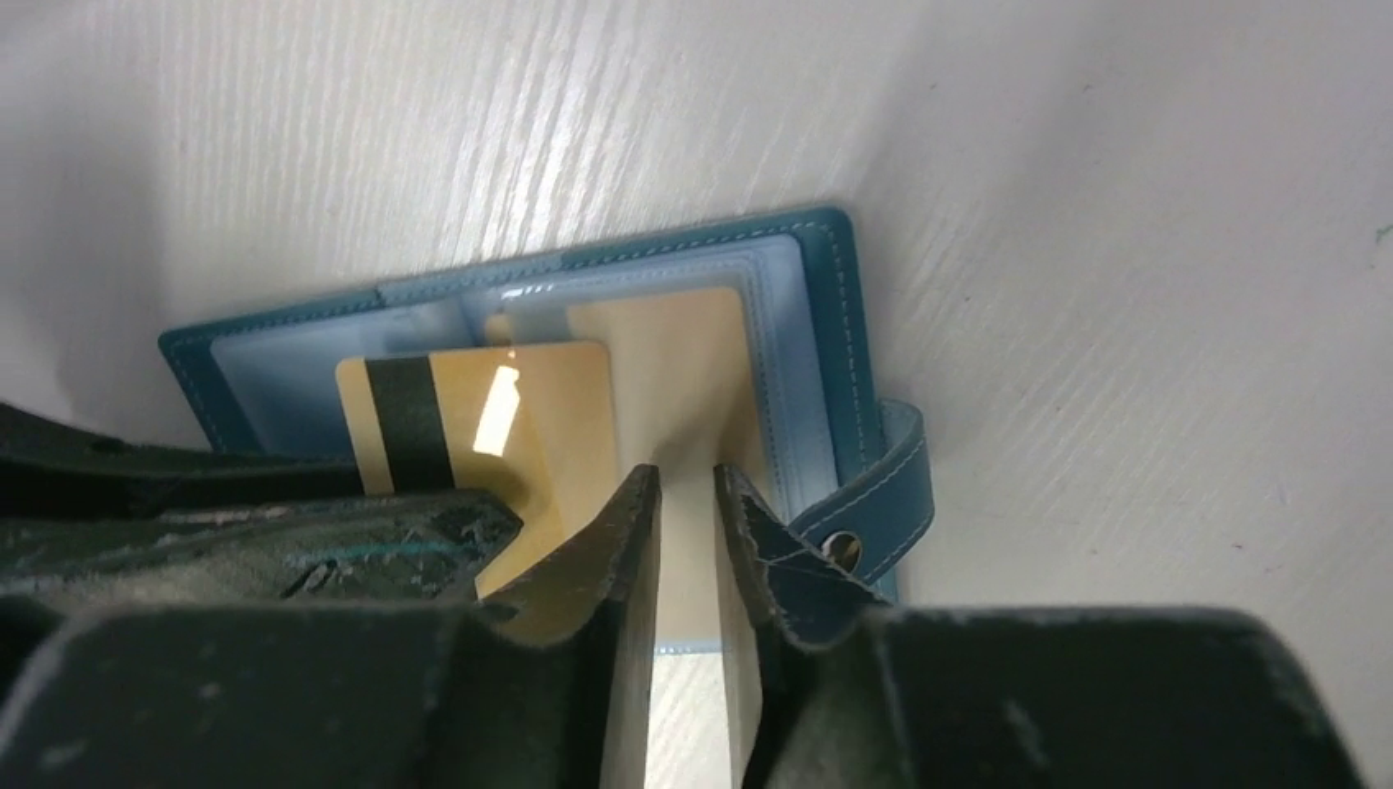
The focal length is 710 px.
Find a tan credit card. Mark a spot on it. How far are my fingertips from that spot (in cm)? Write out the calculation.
Where the fingertips would meet: pixel (685, 477), depth ~ 15.0 cm
Tan credit card: pixel (480, 418), depth ~ 14.8 cm
Ahead = object depth - fingertip depth = 14.8 - 15.0 = -0.2 cm
Right of the fingertips ~ -4.3 cm
Down from the fingertips ~ -1.2 cm
Distance = sqrt(ahead**2 + right**2 + down**2) = sqrt((-0.2)**2 + (-4.3)**2 + (-1.2)**2) = 4.5 cm
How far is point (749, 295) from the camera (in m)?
0.143
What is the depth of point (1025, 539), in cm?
15.9
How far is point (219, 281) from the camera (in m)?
0.163
